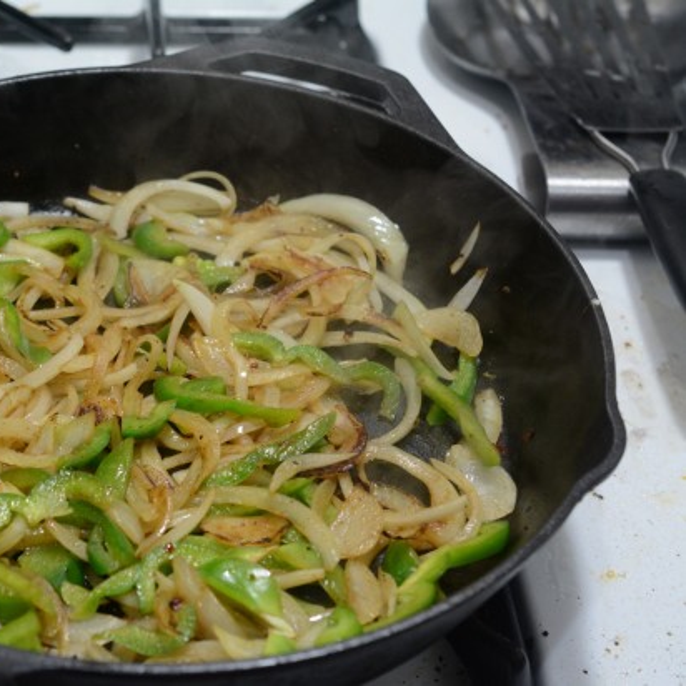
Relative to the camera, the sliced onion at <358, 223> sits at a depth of 61 cm.
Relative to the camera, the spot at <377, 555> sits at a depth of 52 cm.
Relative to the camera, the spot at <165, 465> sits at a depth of 53 cm.
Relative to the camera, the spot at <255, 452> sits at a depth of 53 cm.
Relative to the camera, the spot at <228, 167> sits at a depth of 64 cm.
